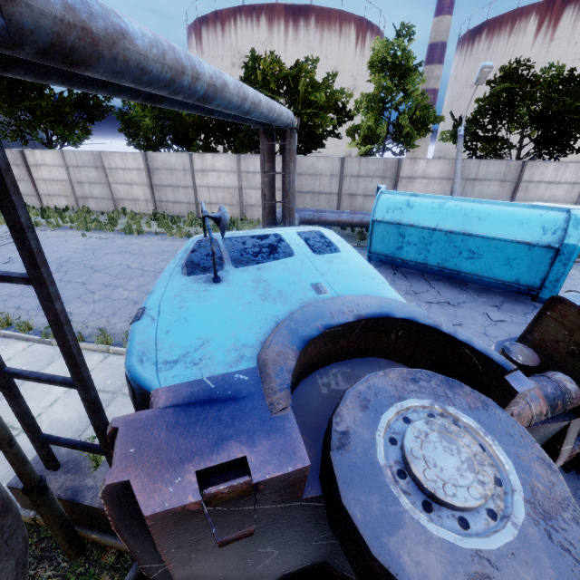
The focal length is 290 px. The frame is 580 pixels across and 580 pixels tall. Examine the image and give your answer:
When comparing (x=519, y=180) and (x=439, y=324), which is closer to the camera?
(x=439, y=324)

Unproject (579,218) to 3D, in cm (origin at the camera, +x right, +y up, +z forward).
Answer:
(750, 184, 751)

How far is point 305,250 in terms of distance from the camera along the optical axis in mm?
3217

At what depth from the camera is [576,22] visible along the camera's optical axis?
184 ft

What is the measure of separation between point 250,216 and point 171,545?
17.3 meters

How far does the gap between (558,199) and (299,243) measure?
17705 mm

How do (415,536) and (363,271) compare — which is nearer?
(415,536)

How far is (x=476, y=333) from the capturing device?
7477 mm

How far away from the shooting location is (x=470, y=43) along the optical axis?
72875 mm

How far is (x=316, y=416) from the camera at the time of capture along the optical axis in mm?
2139

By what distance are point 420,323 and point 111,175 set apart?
69.8 ft

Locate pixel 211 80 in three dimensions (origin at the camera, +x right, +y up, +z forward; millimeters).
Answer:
(-1142, 3058, 4227)

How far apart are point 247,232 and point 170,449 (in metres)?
2.61

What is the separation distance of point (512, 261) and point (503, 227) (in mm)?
1028

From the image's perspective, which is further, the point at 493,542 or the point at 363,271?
the point at 363,271

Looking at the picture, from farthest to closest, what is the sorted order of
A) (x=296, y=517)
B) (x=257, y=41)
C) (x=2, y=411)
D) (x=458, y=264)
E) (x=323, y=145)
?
(x=257, y=41)
(x=323, y=145)
(x=458, y=264)
(x=2, y=411)
(x=296, y=517)

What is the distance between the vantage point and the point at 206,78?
13.4 ft

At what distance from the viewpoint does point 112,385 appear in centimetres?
568

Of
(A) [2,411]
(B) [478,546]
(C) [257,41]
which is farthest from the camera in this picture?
(C) [257,41]

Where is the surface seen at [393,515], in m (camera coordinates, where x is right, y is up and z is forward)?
(0.48, -1.05, 1.35)

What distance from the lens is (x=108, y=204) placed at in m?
19.2

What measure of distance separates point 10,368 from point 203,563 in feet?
8.76

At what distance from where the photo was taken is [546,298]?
26.9 ft
